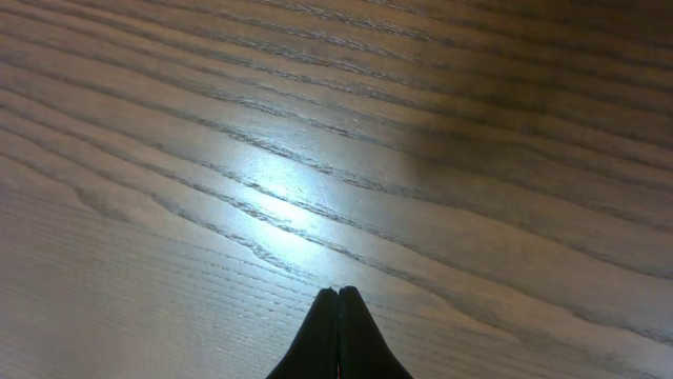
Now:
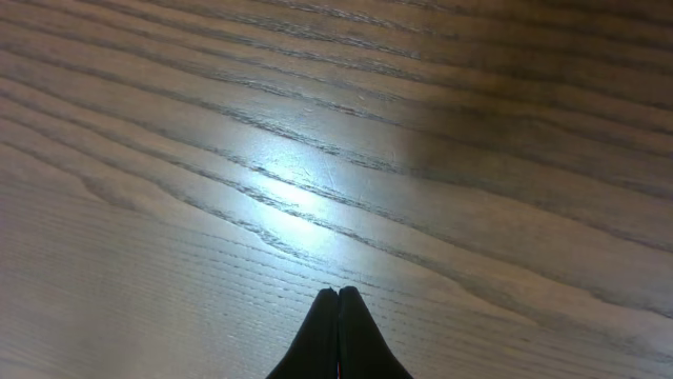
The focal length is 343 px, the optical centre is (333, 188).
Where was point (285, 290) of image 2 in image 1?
[276, 303]
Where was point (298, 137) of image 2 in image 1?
[292, 155]
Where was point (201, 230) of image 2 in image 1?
[194, 242]
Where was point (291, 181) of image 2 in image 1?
[285, 198]
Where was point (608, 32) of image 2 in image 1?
[585, 68]
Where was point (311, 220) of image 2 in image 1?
[303, 236]
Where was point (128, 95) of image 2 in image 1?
[126, 109]
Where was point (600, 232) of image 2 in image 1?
[580, 253]
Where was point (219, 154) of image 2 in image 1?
[214, 169]
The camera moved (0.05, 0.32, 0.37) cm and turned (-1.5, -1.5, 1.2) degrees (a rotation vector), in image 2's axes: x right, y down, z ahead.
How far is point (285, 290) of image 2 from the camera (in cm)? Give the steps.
In image 1: (276, 303)
Lens distortion: small
Corrected for the turn = (276, 303) rotated by (1.5, 1.5, -1.2) degrees = (288, 294)
Parallax in y = 294 - 290 = 4 px, too small to triangulate
Depth ~ 16.1 cm
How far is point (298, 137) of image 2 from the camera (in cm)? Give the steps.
In image 1: (292, 155)
Lens distortion: small
Corrected for the turn = (292, 155) rotated by (1.5, 1.5, -1.2) degrees = (300, 147)
Parallax in y = 147 - 137 = 10 px
Pixels from centre = 147 - 188 = -41 px
Depth = (focal length * move down - pixels from centre * move ahead) / parallax = (343 * 0.32 - (-41) * 0.37) / 10 = (109.76 - (-15.17)) / 10 = 124.93 / 10 = 12.5 cm
